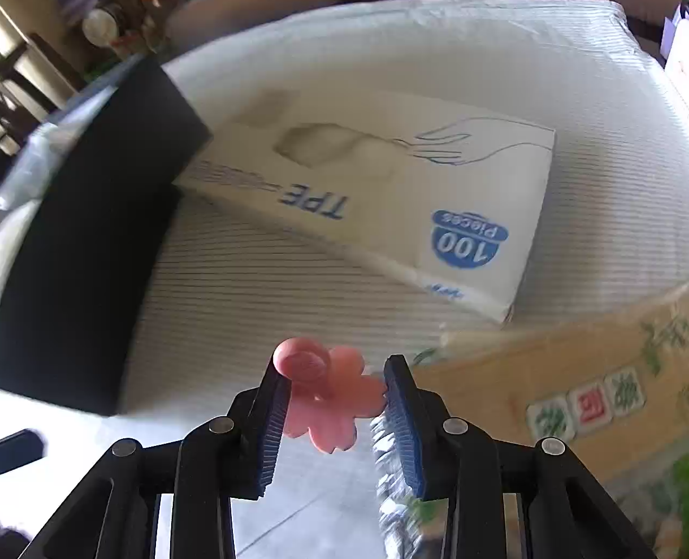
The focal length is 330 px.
Of the point at (322, 14) and the point at (448, 394), the shallower in depth is the point at (448, 394).
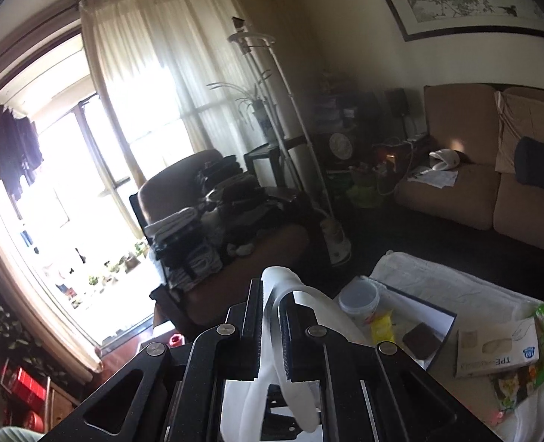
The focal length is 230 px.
Of the point at (117, 283) and the point at (399, 82), the shallower in depth is the point at (399, 82).
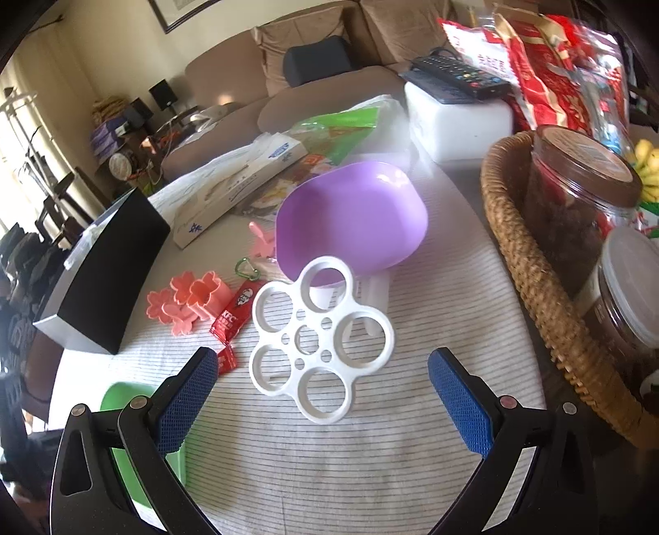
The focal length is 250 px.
Of the point at (153, 268) and the point at (291, 245), the shallower in depth is the point at (291, 245).
